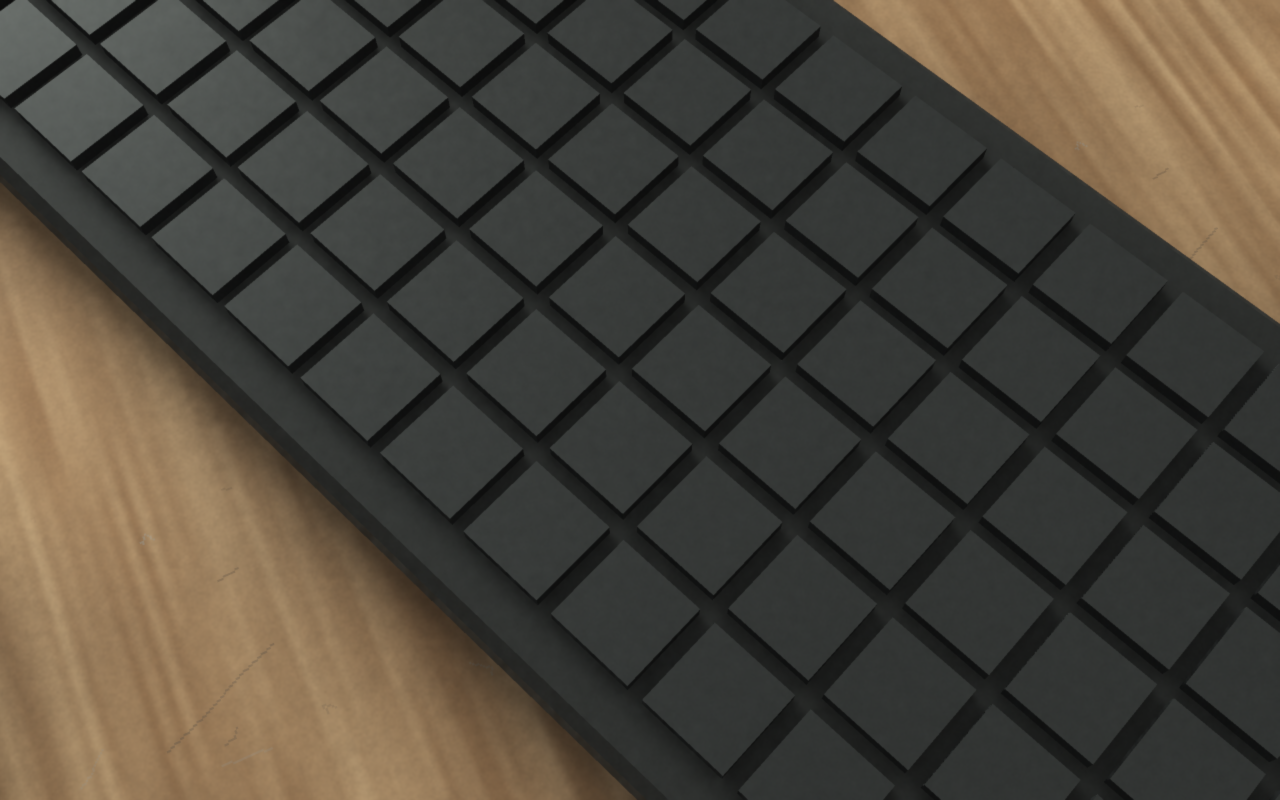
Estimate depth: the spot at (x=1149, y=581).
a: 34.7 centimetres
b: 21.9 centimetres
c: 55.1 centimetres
b: 21.9 centimetres

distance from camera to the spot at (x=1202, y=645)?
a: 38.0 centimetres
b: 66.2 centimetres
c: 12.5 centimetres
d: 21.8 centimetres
d: 21.8 centimetres

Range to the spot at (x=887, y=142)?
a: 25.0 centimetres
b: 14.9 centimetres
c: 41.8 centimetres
a: 25.0 centimetres

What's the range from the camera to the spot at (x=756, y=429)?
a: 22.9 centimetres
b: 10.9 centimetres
a: 22.9 centimetres

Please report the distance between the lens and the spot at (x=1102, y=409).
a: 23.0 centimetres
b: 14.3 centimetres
a: 23.0 centimetres

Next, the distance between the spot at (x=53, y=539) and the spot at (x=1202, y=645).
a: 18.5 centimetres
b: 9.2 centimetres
a: 18.5 centimetres

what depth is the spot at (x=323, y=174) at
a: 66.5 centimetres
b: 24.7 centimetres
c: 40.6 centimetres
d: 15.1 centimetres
b: 24.7 centimetres

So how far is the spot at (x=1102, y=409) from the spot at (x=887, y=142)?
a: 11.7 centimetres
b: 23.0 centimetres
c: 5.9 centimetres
c: 5.9 centimetres

